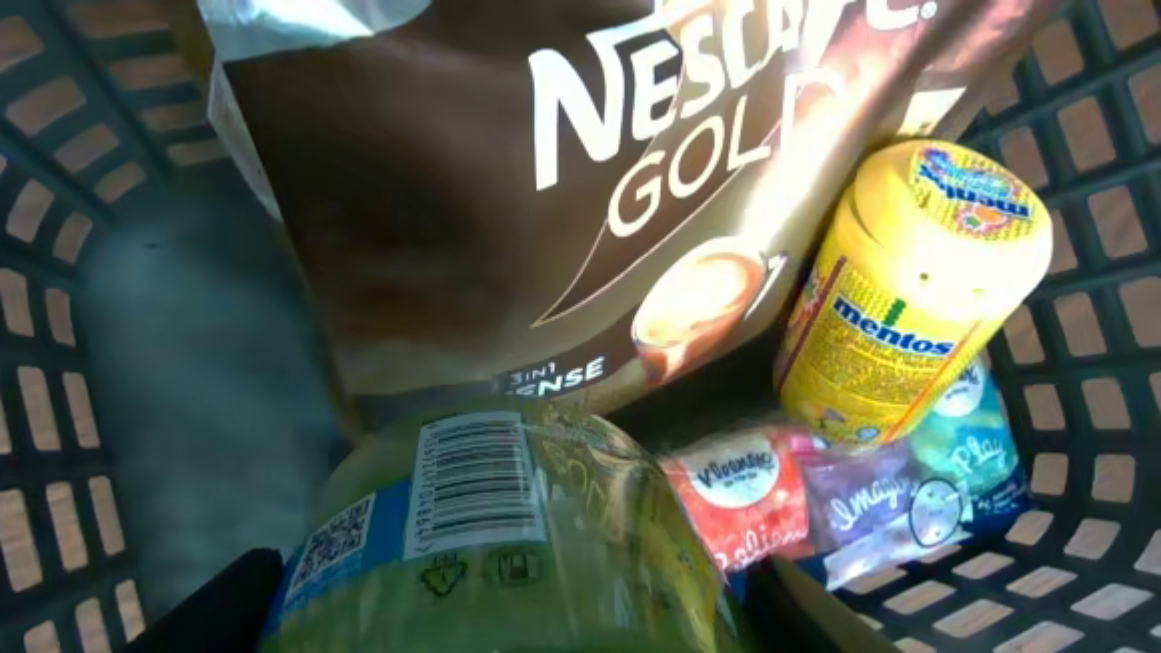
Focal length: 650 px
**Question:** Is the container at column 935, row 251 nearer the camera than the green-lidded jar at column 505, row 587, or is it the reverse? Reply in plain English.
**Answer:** From the camera's viewpoint, the closer of the container at column 935, row 251 and the green-lidded jar at column 505, row 587 is the green-lidded jar.

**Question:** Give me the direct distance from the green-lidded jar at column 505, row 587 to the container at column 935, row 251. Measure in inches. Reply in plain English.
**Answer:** The straight-line distance between the green-lidded jar at column 505, row 587 and the container at column 935, row 251 is 6.5 inches.

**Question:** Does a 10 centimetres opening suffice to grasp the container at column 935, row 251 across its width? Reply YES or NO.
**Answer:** YES

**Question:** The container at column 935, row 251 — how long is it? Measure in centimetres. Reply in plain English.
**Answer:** The overall length of the container at column 935, row 251 works out to 9.9 centimetres.

